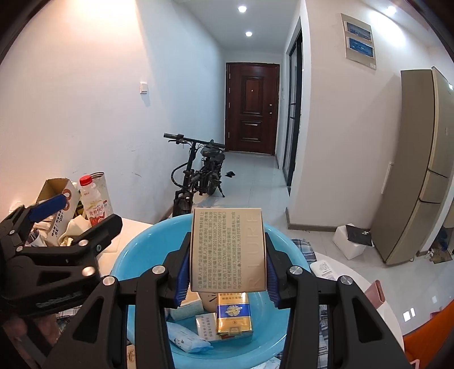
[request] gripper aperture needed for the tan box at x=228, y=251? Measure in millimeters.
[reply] Best guess: 43mm.
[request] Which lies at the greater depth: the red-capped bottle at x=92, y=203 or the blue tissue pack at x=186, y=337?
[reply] That's the red-capped bottle.
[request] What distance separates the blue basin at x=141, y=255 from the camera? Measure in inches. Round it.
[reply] The camera is 11in from the blue basin at x=141, y=255.
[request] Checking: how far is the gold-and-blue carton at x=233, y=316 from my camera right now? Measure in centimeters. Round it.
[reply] Roughly 22cm from the viewpoint.
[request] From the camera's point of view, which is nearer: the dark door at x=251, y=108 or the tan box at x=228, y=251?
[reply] The tan box is closer to the camera.
